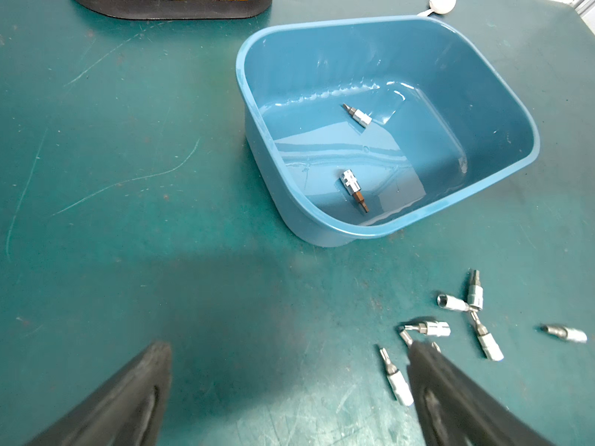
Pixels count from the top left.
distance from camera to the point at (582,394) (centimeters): 21
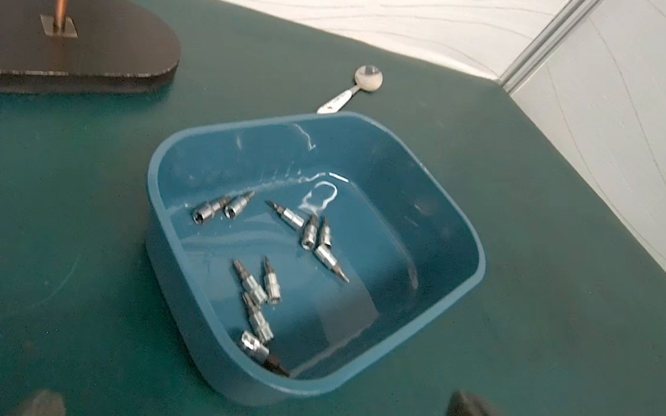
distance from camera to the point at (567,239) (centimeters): 57
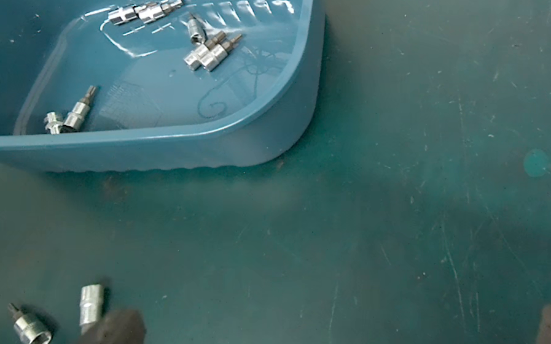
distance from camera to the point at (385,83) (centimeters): 26
